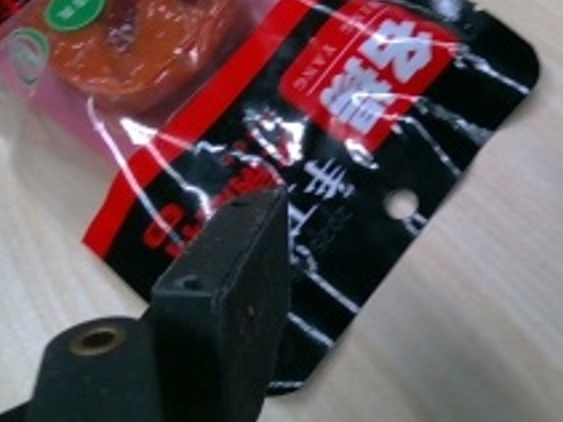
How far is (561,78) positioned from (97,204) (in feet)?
0.452

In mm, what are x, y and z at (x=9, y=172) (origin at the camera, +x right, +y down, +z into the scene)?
(-80, -12, 189)

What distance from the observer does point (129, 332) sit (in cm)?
7.0

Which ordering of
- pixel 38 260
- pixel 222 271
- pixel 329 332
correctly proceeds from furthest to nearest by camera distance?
1. pixel 38 260
2. pixel 329 332
3. pixel 222 271

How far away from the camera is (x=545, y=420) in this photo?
4.84 inches

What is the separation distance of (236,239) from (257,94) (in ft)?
0.259

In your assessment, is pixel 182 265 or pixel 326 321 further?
pixel 326 321

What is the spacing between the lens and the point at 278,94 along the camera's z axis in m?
0.153

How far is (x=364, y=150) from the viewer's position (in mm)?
149

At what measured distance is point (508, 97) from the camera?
5.91 inches

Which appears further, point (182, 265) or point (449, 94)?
point (449, 94)

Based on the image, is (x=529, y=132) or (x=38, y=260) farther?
(x=38, y=260)

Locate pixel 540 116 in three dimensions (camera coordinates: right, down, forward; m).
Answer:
(0.072, -0.026, 0.151)

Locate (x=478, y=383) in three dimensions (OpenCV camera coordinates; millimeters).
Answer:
(46, 40, 130)

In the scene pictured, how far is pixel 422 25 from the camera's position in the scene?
15.3 centimetres

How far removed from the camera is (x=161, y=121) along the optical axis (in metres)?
0.157

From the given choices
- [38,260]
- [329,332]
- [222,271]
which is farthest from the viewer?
[38,260]

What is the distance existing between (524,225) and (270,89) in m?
0.075

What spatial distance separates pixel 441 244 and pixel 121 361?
0.098 m

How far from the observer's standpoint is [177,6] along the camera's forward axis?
0.542 ft

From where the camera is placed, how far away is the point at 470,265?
0.461 feet

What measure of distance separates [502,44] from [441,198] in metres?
0.049

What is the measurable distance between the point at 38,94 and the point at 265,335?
4.57 inches
